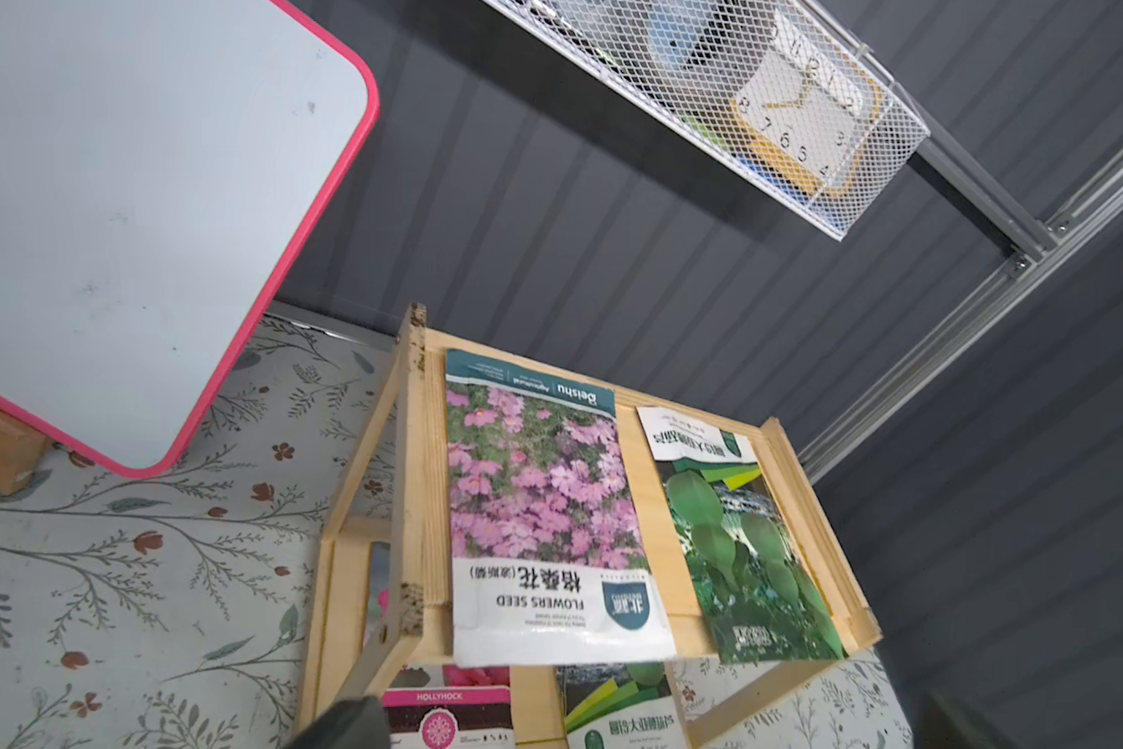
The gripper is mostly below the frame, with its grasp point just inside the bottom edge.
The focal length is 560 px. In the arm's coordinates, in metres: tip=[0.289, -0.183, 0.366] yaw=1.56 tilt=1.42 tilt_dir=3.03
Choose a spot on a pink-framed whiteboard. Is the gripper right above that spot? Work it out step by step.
Pink-framed whiteboard: pixel (104, 122)
Going straight down, the gripper lands: below the picture
Error right in the picture ≈ -0.266 m
Error up in the picture ≈ 0.299 m
Picture right, in the arm's axes = (cos(yaw), sin(yaw)) = (cos(1.56), sin(1.56)) = (0.011, 1.000)
Picture up, in the arm's axes = (-sin(yaw), cos(yaw)) = (-1.000, 0.011)
Move = error right * picture right + error up * picture up = -0.266 * (0.011, 1.000) + 0.299 * (-1.000, 0.011) = (-0.302, -0.263) m
Target = tip + move = (0.289, -0.183) + (-0.302, -0.263) = (-0.013, -0.446) m
Distance to move = sqrt((-0.302)^2 + (-0.263)^2) = 0.400 m
Lined up (within 0.02 m)? 0.400 >= 0.02, so no
